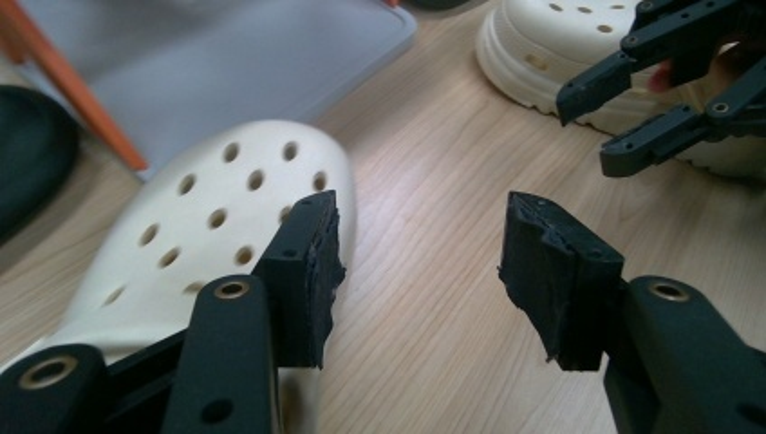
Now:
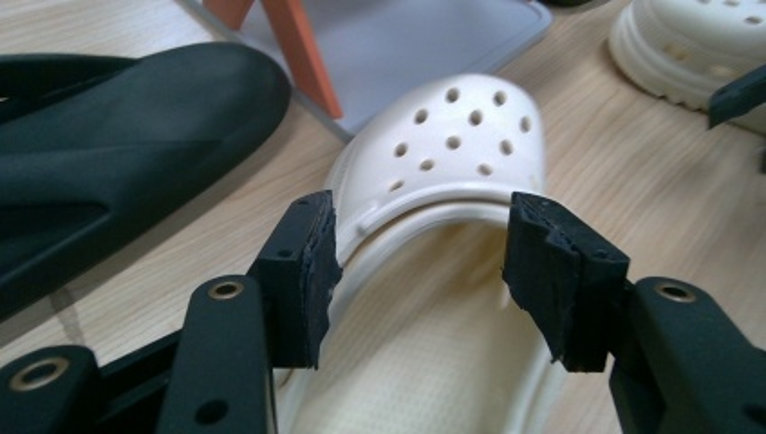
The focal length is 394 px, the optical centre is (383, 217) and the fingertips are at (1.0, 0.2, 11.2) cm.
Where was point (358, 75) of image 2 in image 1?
[169, 114]
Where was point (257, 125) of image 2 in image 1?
[26, 187]
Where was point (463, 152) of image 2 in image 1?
[225, 232]
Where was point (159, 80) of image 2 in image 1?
out of view
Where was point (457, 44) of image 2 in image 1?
[305, 63]
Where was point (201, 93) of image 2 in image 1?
out of view
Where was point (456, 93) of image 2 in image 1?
[236, 149]
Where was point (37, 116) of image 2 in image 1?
out of view
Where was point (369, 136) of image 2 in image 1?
[124, 213]
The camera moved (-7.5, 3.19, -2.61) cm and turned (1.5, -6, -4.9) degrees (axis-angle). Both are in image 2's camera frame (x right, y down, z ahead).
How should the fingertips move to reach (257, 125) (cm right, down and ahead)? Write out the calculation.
In image 1: (26, 187)
Lens distortion: small
With the camera's turn undone = (26, 187) rotated by (-1.5, 6, 4.9) degrees = (99, 173)
Shift in x = 99 - 257 = -158 px
Pixels from centre = 99 - 383 = -284 px
Depth = (focal length × move right - pixels from centre × move ahead) / shift = (394 × (-7.5) - (-284) × (-2.61)) / (-158) = (-2955 - 741.24) / (-158) = -3696.24 / (-158) = 23.4 cm
Right of the camera = (x - centre x) × depth / focal length = (257 - 383) × 23.4 / 394 = -7.5 cm
Down from the camera = (y - centre y) × depth / focal length = (125 - 217) × 23.4 / 394 = -5.5 cm
Offset = (right, down, depth) - fingertips = (-7.5, -5.5, 23.4) - (1.0, 0.2, 11.2) = (-8.5, -5.7, 12.2) cm
If I closed now, would that point be between the fingertips? no
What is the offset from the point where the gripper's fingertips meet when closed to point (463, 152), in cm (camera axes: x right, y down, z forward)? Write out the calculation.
In image 1: (225, 232)
Lens distortion: small
With the camera's turn undone = (225, 232) rotated by (-1.5, 6, 4.9) degrees = (270, 230)
Shift in x = 270 - 463 = -193 px
Pixels from centre = 270 - 383 = -113 px
Depth = (focal length × move right - pixels from centre × move ahead) / shift = (394 × (-7.5) - (-113) × (-2.61)) / (-193) = (-2955 - 294.93) / (-193) = -3249.93 / (-193) = 16.8 cm
Right of the camera = (x - centre x) × depth / focal length = (463 - 383) × 16.8 / 394 = 3.4 cm
Down from the camera = (y - centre y) × depth / focal length = (152 - 217) × 16.8 / 394 = -2.8 cm
Offset = (right, down, depth) - fingertips = (3.4, -2.8, 16.8) - (1.0, 0.2, 11.2) = (2.4, -3.0, 5.6) cm
If I closed now, would that point be between the fingertips? no
